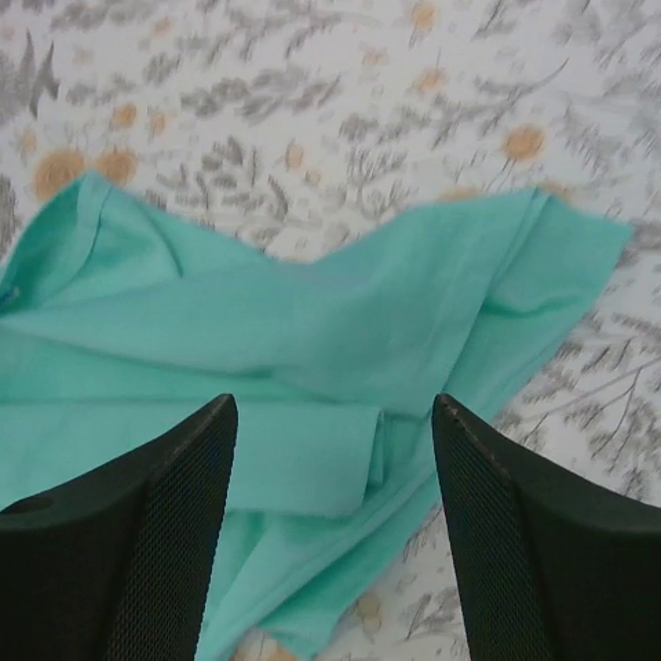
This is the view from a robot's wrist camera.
The axial distance from the jaws to the teal cloth seen at column 42, row 365 is 10 cm.
The horizontal offset in the image from the tool tip to the teal cloth seen at column 42, row 365 is 17 cm to the left.
